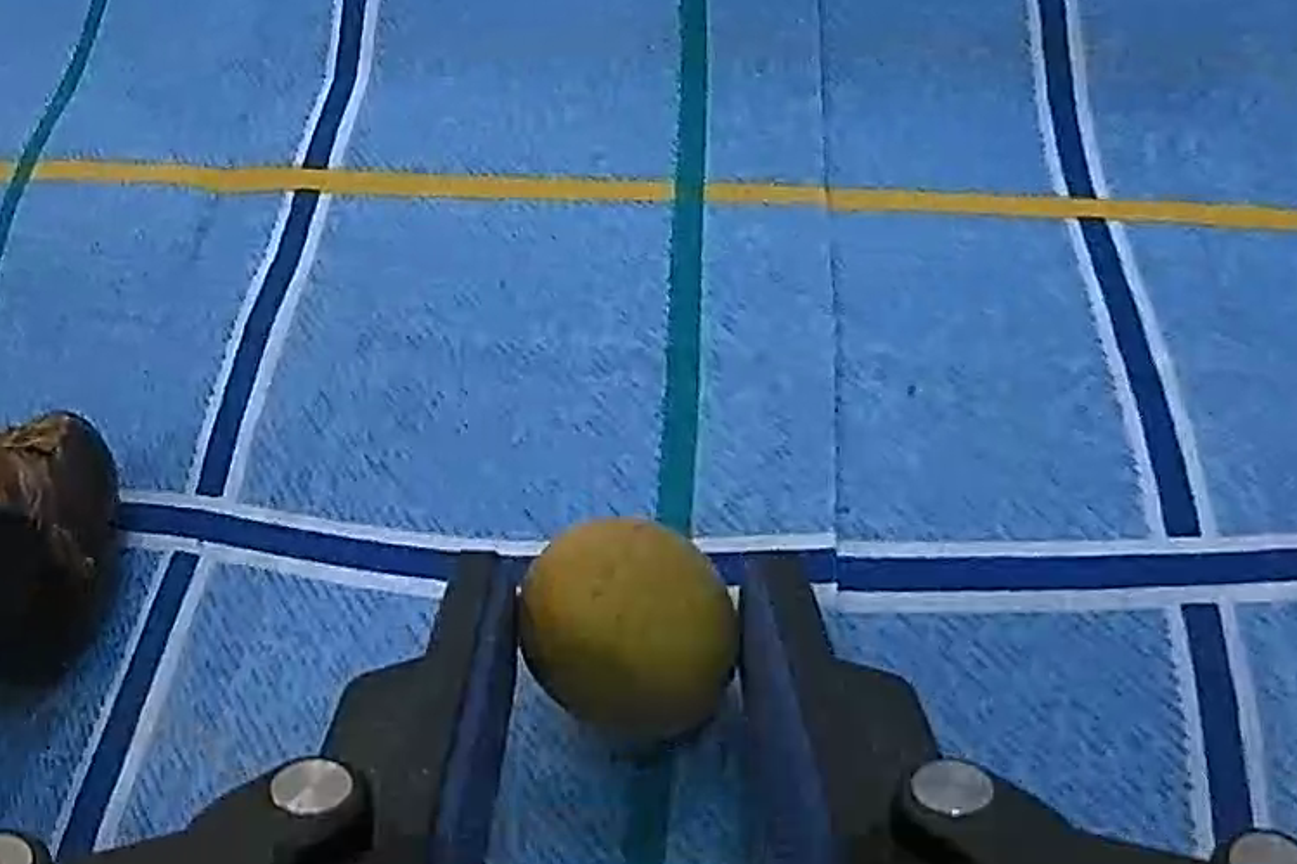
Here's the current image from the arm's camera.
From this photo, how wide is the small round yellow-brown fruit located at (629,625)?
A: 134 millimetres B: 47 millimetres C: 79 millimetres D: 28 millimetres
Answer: D
